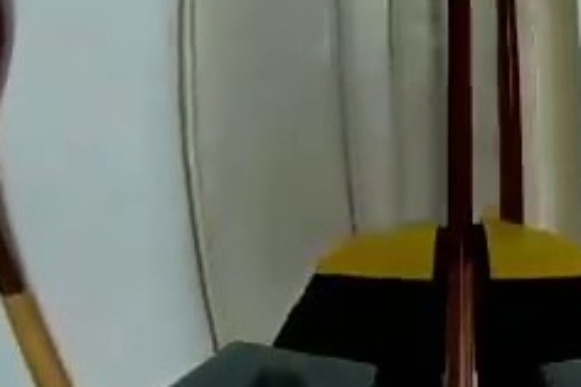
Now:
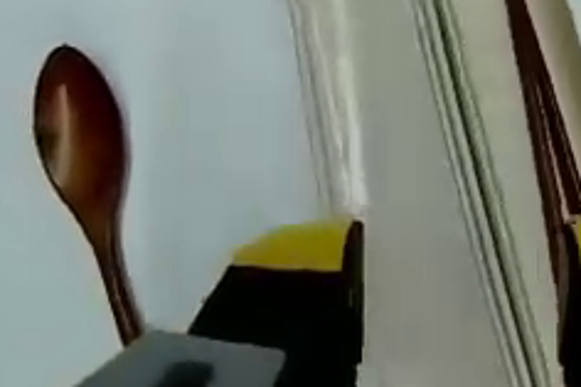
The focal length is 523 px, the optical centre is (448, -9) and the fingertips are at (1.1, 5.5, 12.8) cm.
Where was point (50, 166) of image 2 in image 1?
out of view
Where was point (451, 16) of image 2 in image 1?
out of view
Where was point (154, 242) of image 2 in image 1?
[25, 141]
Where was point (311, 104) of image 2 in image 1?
out of view
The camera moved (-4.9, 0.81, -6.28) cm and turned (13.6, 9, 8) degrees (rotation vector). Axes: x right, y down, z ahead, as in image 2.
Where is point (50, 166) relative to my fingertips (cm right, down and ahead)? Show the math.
In image 1: out of view, so can't triangulate
Depth ~ 14.3 cm
Right of the camera ~ -14.7 cm
Down from the camera ~ 6.5 cm
From the fingertips = (right, down, depth) - fingertips = (-14.7, 6.5, 14.3) - (1.1, 5.5, 12.8) = (-15.8, 1.0, 1.5) cm
Between the fingers? no
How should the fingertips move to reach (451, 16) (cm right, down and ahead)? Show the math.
In image 1: out of view, so can't triangulate
Depth ~ 21.5 cm
Right of the camera = (x - centre x) * depth / focal length = (451 - 448) * 21.5 / 523 = 0.1 cm
Down from the camera = (y - centre y) * depth / focal length = (16 - (-9)) * 21.5 / 523 = 1.0 cm
From the fingertips = (right, down, depth) - fingertips = (0.1, 1.0, 21.5) - (1.1, 5.5, 12.8) = (-1.0, -4.5, 8.7) cm
Between the fingers? no
